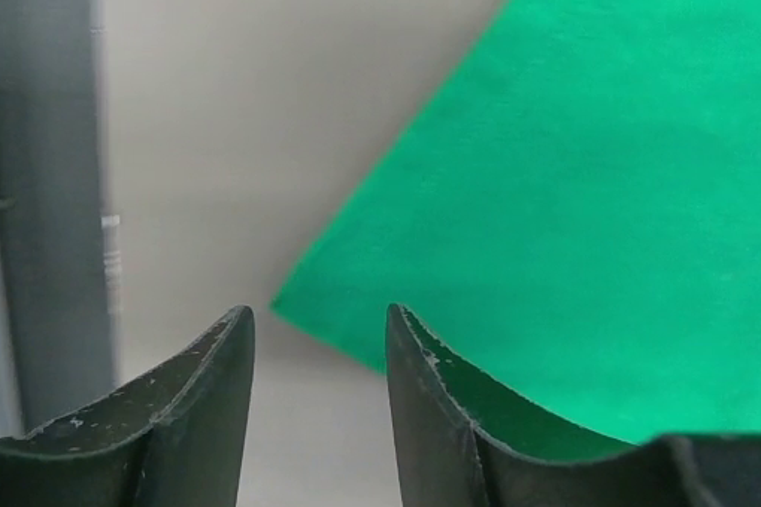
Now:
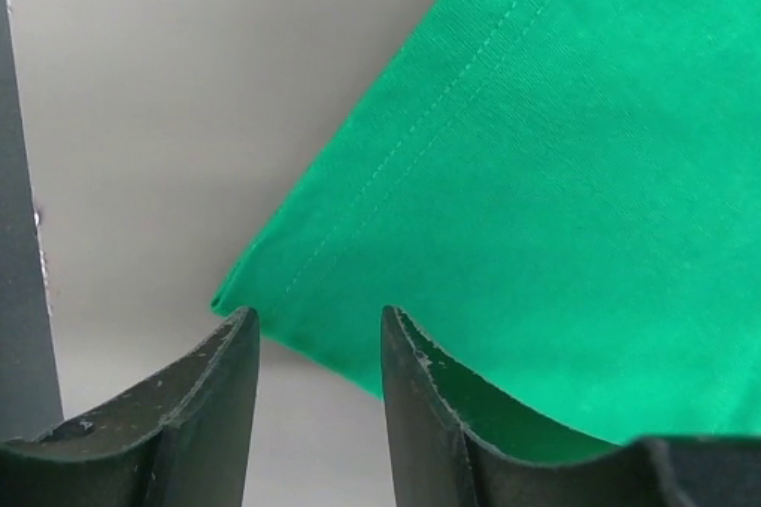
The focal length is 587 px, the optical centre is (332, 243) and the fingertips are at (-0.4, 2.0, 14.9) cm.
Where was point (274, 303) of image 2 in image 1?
[329, 306]
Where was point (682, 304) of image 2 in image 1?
[719, 316]
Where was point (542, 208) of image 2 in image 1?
[583, 219]
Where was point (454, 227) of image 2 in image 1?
[499, 235]
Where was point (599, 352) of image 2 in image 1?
[635, 362]
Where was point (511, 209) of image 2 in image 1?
[553, 219]
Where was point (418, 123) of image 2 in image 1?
[471, 135]
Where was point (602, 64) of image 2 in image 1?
[644, 83]
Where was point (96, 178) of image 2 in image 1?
[166, 189]
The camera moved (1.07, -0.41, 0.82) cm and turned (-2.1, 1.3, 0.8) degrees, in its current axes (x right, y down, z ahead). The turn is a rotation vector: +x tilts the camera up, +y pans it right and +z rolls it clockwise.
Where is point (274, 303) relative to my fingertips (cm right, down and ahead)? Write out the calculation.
In image 1: (329, 306)
Lens distortion: small
Corrected for the turn = (329, 306) rotated by (2.1, -1.3, -0.8) degrees = (316, 284)
Parallax in x = 316 - 274 = 42 px
Pixels from centre = 316 - 332 = -16 px
Depth = (focal length * move right - pixels from centre * move ahead) / parallax = (587 * 1.07 - (-16) * 0.82) / 42 = (628.09 - (-13.12)) / 42 = 641.21 / 42 = 15.3 cm
Right of the camera = (x - centre x) * depth / focal length = (274 - 332) * 15.3 / 587 = -1.5 cm
Down from the camera = (y - centre y) * depth / focal length = (303 - 243) * 15.3 / 587 = 1.6 cm
Offset = (right, down, depth) - fingertips = (-1.5, 1.6, 15.3) - (-0.4, 2.0, 14.9) = (-1.1, -0.4, 0.4) cm
Between the fingers? maybe
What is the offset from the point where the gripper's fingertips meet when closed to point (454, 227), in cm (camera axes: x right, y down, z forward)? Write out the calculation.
In image 1: (499, 235)
Lens distortion: small
Corrected for the turn = (499, 235) rotated by (2.1, -1.3, -0.8) degrees = (485, 211)
Parallax in x = 485 - 454 = 31 px
Pixels from centre = 485 - 332 = 153 px
Depth = (focal length * move right - pixels from centre * move ahead) / parallax = (587 * 1.07 - 153 * 0.82) / 31 = (628.09 - 125.46) / 31 = 502.63 / 31 = 16.2 cm
Right of the camera = (x - centre x) * depth / focal length = (454 - 332) * 16.2 / 587 = 3.4 cm
Down from the camera = (y - centre y) * depth / focal length = (227 - 243) * 16.2 / 587 = -0.4 cm
Offset = (right, down, depth) - fingertips = (3.4, -0.4, 16.2) - (-0.4, 2.0, 14.9) = (3.8, -2.4, 1.3) cm
Between the fingers? no
